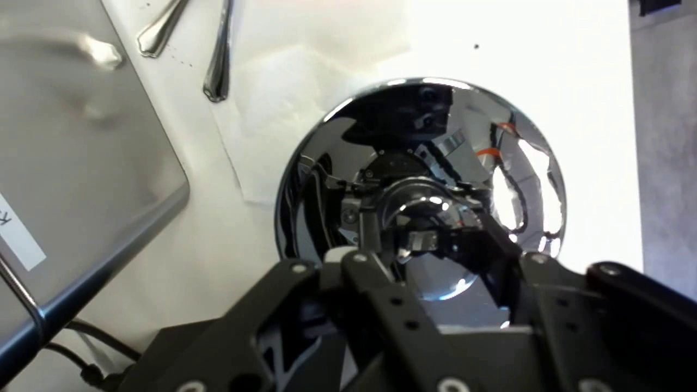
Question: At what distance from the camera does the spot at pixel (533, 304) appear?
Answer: Maybe 9.6 centimeters.

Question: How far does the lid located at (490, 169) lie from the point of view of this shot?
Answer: Looks like 19.5 centimeters.

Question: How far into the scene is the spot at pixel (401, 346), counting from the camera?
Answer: I'd estimate 8.0 centimeters.

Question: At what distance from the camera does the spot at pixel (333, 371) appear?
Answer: Estimated at 31.9 centimeters.

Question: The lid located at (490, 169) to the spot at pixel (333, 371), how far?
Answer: It's about 21.3 centimeters.

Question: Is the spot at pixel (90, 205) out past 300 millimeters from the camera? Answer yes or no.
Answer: No.

